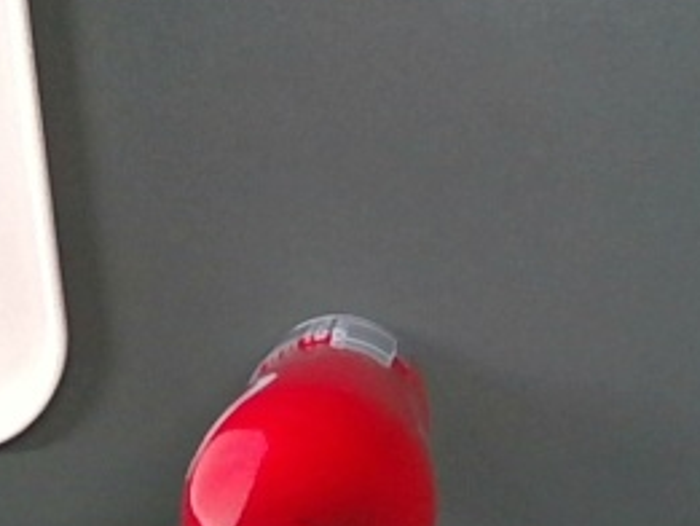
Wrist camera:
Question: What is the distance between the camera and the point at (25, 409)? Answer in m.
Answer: 0.317 metres

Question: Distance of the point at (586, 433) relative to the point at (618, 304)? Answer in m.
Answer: 0.041 metres

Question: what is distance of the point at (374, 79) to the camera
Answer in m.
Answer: 0.312 metres

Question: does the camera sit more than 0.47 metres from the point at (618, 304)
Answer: No

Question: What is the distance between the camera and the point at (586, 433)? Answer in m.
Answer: 0.317 metres

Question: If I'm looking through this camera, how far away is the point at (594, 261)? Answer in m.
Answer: 0.313 metres

